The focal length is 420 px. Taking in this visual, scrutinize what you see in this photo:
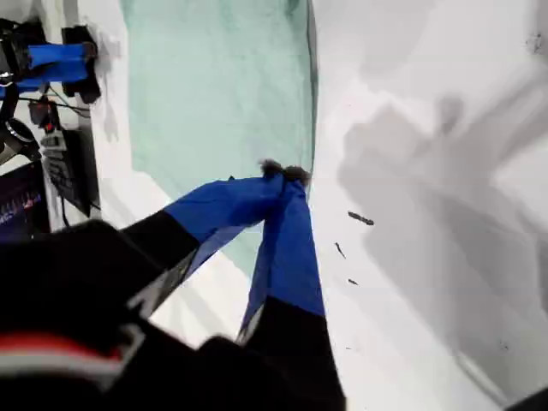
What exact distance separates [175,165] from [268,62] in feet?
0.563

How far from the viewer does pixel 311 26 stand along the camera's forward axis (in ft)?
0.717

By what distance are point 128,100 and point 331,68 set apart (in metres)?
0.318

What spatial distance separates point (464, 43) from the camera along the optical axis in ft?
0.512

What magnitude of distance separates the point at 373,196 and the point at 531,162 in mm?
71

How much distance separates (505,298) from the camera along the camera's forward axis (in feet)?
0.519

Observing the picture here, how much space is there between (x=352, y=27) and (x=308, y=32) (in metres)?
0.031

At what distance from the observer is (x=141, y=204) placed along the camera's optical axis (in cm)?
48.7

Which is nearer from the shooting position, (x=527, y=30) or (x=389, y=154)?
(x=527, y=30)

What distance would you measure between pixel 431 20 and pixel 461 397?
15.5 centimetres

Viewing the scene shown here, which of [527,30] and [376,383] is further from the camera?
[376,383]

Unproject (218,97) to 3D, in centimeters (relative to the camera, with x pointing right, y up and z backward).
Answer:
(-3.8, 7.9, -30.3)

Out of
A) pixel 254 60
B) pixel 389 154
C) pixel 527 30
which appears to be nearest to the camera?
pixel 527 30

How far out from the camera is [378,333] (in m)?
0.212

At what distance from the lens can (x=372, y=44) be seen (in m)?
0.189

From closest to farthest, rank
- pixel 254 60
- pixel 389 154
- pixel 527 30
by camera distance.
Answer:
pixel 527 30, pixel 389 154, pixel 254 60

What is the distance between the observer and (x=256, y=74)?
0.263 m

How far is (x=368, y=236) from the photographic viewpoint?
208 mm

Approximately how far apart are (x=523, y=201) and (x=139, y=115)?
15.24 inches

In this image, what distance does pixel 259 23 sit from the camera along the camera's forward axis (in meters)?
0.249

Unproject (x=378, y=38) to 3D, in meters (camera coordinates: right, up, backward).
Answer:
(0.047, 0.074, -0.187)

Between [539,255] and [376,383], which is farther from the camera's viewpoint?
[376,383]

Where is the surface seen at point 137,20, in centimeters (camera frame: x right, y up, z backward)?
(-12.6, 17.5, -40.1)
